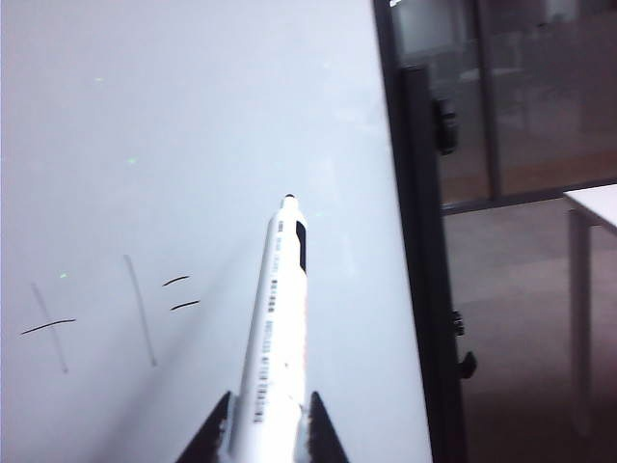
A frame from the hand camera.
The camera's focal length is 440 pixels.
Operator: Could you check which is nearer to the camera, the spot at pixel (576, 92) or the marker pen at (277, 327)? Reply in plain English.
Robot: Checking the spot at pixel (576, 92) against the marker pen at (277, 327), the one with less depth is the marker pen at (277, 327).
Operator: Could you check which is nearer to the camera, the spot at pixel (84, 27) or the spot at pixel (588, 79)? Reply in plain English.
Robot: Checking the spot at pixel (84, 27) against the spot at pixel (588, 79), the one with less depth is the spot at pixel (84, 27).
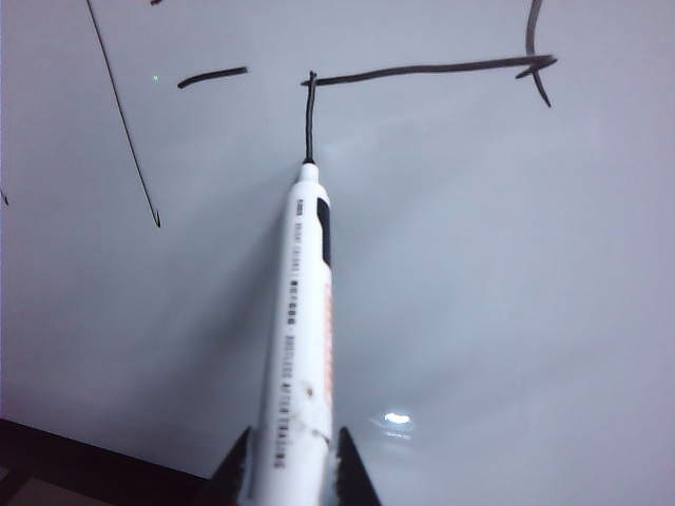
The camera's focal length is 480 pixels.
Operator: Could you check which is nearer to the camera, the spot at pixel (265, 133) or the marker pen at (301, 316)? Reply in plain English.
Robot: Checking the spot at pixel (265, 133) against the marker pen at (301, 316), the one with less depth is the marker pen at (301, 316).
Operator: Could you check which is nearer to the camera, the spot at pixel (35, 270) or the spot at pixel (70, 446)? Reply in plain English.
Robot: Checking the spot at pixel (35, 270) against the spot at pixel (70, 446), the one with less depth is the spot at pixel (35, 270).
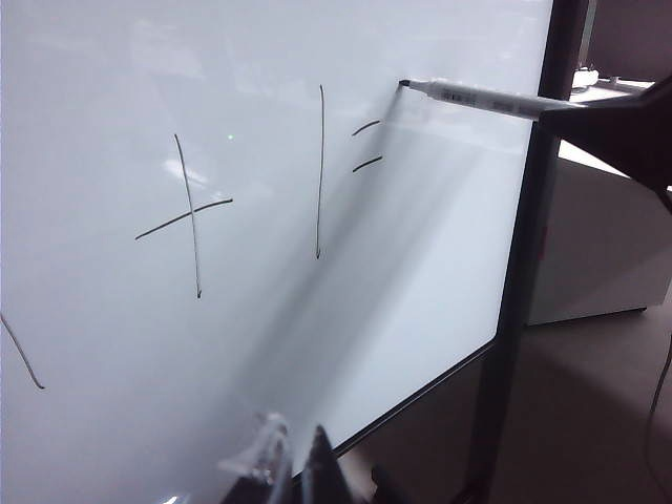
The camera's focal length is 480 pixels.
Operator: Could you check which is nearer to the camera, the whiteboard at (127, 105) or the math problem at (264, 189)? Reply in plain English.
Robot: Checking the whiteboard at (127, 105) against the math problem at (264, 189), the one with less depth is the whiteboard.
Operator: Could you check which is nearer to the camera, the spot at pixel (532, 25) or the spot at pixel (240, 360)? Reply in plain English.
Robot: Checking the spot at pixel (532, 25) against the spot at pixel (240, 360), the one with less depth is the spot at pixel (240, 360).
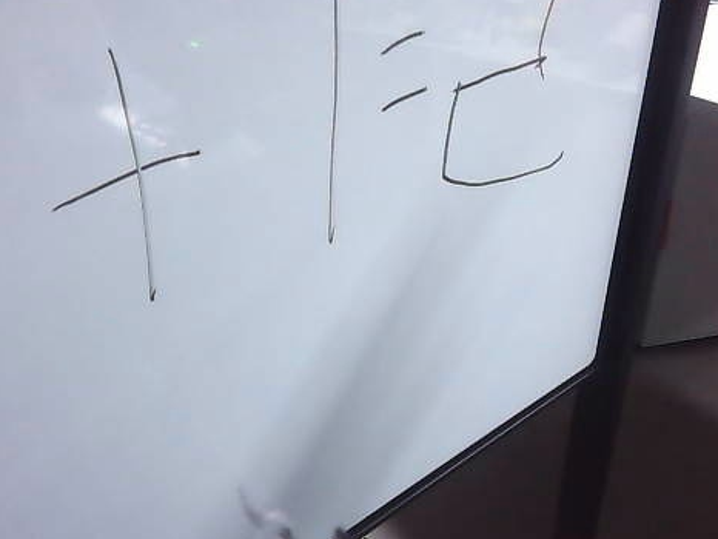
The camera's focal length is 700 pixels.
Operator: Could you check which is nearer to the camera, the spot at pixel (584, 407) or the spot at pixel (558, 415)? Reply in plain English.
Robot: Checking the spot at pixel (584, 407) against the spot at pixel (558, 415), the one with less depth is the spot at pixel (584, 407).
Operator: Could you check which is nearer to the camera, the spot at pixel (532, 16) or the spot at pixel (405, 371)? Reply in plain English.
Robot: Checking the spot at pixel (532, 16) against the spot at pixel (405, 371), the one with less depth is the spot at pixel (532, 16).
